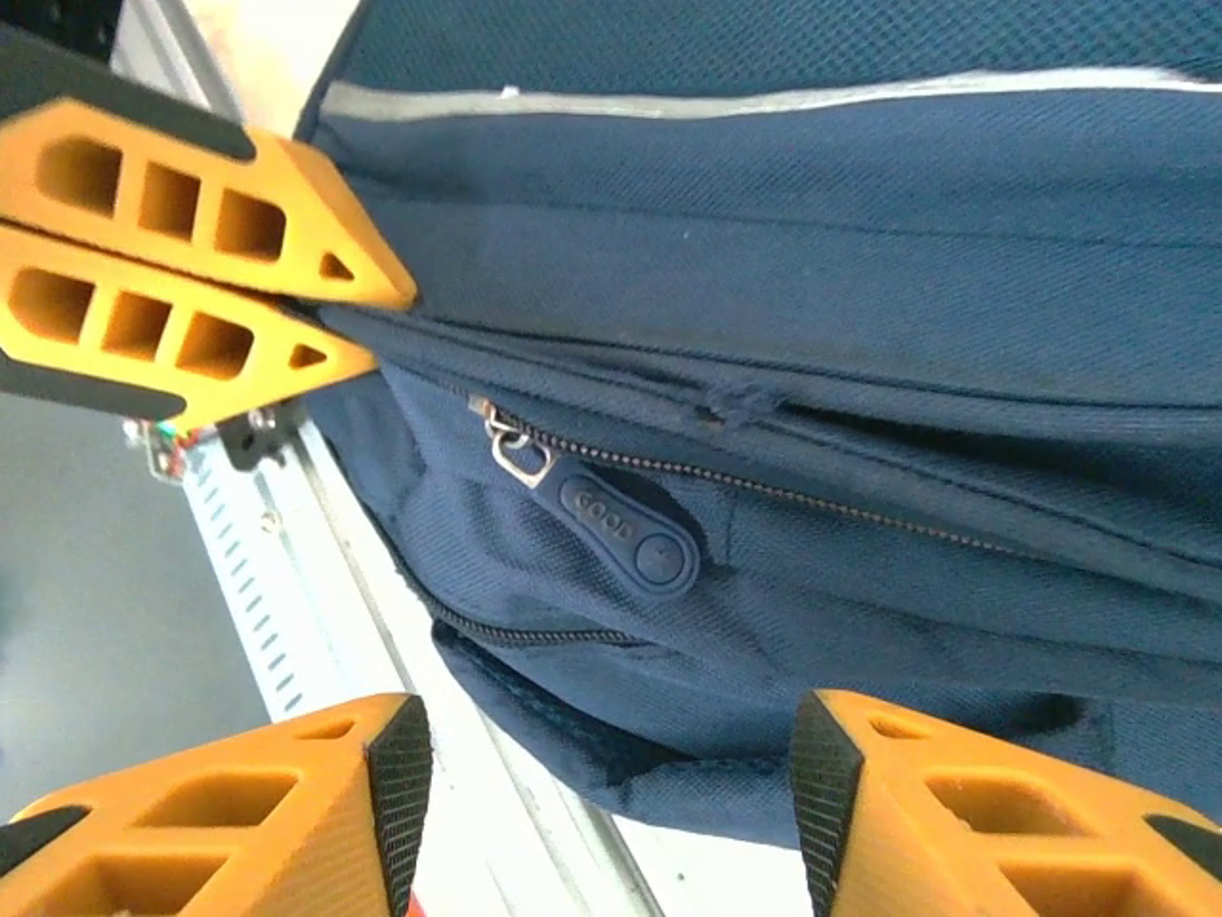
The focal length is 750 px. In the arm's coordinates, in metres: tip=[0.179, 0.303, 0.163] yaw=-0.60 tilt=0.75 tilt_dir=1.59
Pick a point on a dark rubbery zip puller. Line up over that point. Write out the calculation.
Dark rubbery zip puller: at (621, 526)
Spot straight below the gripper: (715, 680)
Error right in the picture ≈ -0.009 m
Error up in the picture ≈ 0.025 m
Picture right, in the arm's axes = (cos(yaw), sin(yaw)) = (cos(-0.60), sin(-0.60)) = (0.825, -0.565)
Picture up, in the arm's axes = (-sin(yaw), cos(yaw)) = (0.565, 0.825)
Move = error right · picture right + error up · picture up = -0.009 · (0.825, -0.565) + 0.025 · (0.565, 0.825) = (0.007, 0.026) m
Goal = tip + move = (0.179, 0.303) + (0.007, 0.026) = (0.186, 0.329) m
Distance to move = √(0.007² + 0.026²) = 0.027 m
Lined up to begin with (within 0.02 m)? 0.027 ≥ 0.02, so no
